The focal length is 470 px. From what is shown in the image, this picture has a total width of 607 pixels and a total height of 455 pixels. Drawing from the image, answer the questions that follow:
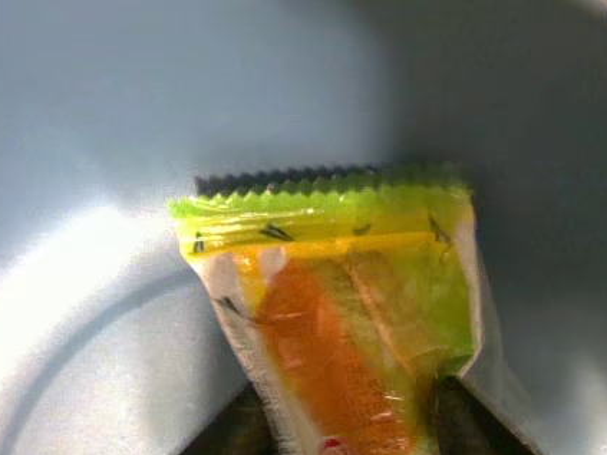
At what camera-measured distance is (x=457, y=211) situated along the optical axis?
84 mm

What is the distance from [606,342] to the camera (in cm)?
9.6

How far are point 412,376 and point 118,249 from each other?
0.208 feet

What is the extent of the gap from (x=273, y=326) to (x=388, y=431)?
28 millimetres

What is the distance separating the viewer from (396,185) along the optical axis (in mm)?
85

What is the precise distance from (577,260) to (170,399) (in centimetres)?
9.3

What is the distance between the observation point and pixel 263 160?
0.09 meters

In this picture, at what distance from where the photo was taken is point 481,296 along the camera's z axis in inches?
3.61

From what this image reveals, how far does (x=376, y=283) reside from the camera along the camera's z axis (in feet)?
0.27

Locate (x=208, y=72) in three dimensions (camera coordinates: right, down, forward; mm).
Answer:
(-17, -29, 89)

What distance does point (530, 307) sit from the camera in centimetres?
9.8

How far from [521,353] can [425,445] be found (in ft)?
0.11

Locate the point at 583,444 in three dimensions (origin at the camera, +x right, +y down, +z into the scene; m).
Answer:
(0.062, 0.048, 0.096)

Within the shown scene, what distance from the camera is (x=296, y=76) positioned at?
90 mm

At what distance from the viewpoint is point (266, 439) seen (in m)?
0.09

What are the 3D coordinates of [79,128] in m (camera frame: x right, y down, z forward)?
(-0.042, -0.019, 0.093)

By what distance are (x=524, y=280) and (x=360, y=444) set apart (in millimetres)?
49

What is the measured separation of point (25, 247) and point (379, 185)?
0.07m
